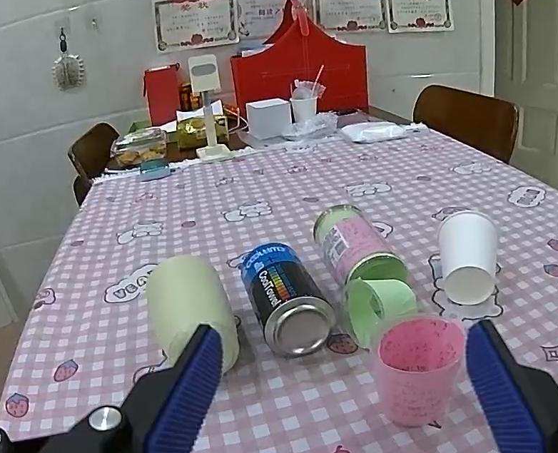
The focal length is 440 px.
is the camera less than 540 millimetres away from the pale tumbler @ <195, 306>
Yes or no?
Yes.
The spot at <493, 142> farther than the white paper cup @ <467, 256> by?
554 millimetres.
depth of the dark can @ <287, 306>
359 millimetres.
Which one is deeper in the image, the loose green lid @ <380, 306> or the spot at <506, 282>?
The spot at <506, 282>.
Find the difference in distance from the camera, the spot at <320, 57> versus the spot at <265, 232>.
624 millimetres.
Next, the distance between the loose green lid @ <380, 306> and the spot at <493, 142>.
787 millimetres.
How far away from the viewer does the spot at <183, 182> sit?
864 millimetres.
